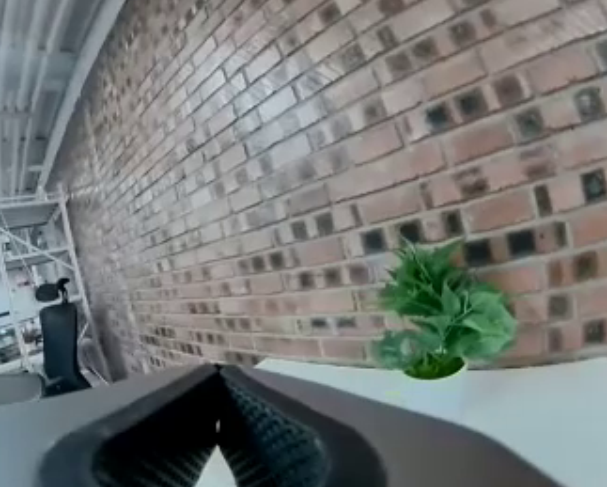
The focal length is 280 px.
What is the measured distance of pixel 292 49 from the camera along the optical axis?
0.594 metres

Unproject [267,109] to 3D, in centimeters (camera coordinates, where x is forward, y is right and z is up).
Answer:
(66.5, -7.7, 33.2)

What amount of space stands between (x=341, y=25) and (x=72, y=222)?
92.56 inches

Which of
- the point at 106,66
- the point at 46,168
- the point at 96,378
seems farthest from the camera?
the point at 46,168

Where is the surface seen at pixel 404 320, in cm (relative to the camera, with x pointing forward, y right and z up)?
(59.7, 21.3, -15.8)

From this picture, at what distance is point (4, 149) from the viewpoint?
1664 millimetres

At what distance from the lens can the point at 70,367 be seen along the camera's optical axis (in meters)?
1.238

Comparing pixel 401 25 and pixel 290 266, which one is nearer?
pixel 401 25

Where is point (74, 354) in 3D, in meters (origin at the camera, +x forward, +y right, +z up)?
(1.261, -1.300, -0.693)

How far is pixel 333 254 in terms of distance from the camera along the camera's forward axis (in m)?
0.657

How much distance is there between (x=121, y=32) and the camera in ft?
3.149

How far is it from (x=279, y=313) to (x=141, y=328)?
97.9 cm

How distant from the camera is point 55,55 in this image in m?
1.337

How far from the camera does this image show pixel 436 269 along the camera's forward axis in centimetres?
46.5

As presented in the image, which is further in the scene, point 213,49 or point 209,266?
point 209,266

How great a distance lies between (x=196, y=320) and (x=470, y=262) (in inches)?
35.35

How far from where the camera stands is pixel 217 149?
0.783m

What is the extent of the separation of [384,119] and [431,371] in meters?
0.449

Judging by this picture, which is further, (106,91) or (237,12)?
(106,91)

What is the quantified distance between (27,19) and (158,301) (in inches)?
80.01

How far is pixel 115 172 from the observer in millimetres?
1189

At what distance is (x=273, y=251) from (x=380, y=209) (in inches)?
11.70

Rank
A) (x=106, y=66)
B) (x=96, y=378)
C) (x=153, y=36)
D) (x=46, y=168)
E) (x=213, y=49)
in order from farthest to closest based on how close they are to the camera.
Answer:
(x=46, y=168) > (x=96, y=378) > (x=106, y=66) > (x=153, y=36) > (x=213, y=49)
